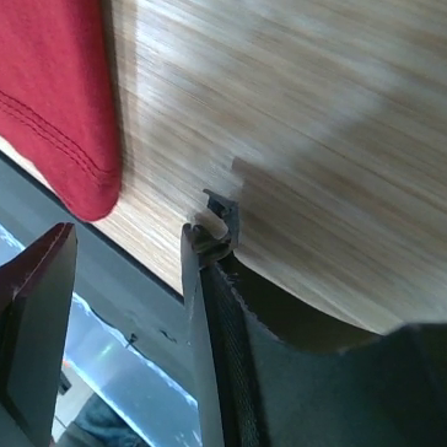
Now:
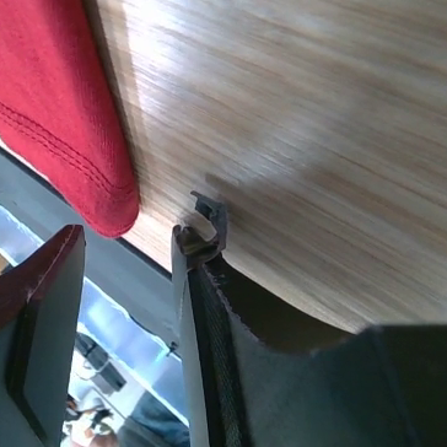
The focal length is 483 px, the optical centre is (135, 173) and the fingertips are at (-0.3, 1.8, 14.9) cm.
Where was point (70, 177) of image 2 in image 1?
[56, 161]
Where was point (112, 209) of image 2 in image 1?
[95, 192]
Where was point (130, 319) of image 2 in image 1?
[90, 312]
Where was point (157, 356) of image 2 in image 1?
[115, 349]
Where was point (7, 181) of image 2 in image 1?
out of view
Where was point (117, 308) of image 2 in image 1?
[77, 301]
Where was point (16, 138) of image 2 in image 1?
[3, 120]
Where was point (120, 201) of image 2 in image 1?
[104, 185]
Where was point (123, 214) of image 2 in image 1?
[105, 197]
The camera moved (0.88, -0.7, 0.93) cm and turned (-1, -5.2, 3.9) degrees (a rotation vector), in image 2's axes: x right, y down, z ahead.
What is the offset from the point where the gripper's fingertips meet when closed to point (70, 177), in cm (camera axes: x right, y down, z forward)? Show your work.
Same point in image 1: (56, 161)
Lens distortion: small
Corrected for the turn = (56, 161) rotated by (1, 5.2, -3.9) degrees = (100, 157)
Disparity in x = 100 - 70 = 30 px
Pixels from centre = 100 - 135 = -35 px
Depth = (focal length * move right - pixels from centre * move ahead) / disparity = (483 * 0.88 - (-35) * 0.93) / 30 = (425.04 - (-32.55)) / 30 = 457.59 / 30 = 15.3 cm
Right of the camera = (x - centre x) * depth / focal length = (70 - 135) * 15.3 / 483 = -2.1 cm
Down from the camera = (y - centre y) * depth / focal length = (177 - 173) * 15.3 / 483 = 0.1 cm
Offset = (right, down, depth) - fingertips = (-2.1, 0.1, 15.3) - (-0.3, 1.8, 14.9) = (-1.8, -1.7, 0.4) cm
Between the fingers? no
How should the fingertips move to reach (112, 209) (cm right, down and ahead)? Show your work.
Same point in image 1: (95, 192)
Lens distortion: small
Corrected for the turn = (95, 192) rotated by (1, 5.2, -3.9) degrees = (140, 185)
Disparity in x = 140 - 112 = 28 px
Pixels from centre = 140 - 135 = 5 px
Depth = (focal length * move right - pixels from centre * move ahead) / disparity = (483 * 0.88 - 5 * 0.93) / 28 = (425.04 - 4.65) / 28 = 420.39 / 28 = 15.0 cm
Right of the camera = (x - centre x) * depth / focal length = (112 - 135) * 15.0 / 483 = -0.7 cm
Down from the camera = (y - centre y) * depth / focal length = (209 - 173) * 15.0 / 483 = 1.1 cm
Offset = (right, down, depth) - fingertips = (-0.7, 1.1, 15.0) - (-0.3, 1.8, 14.9) = (-0.4, -0.7, 0.1) cm
Between the fingers? maybe
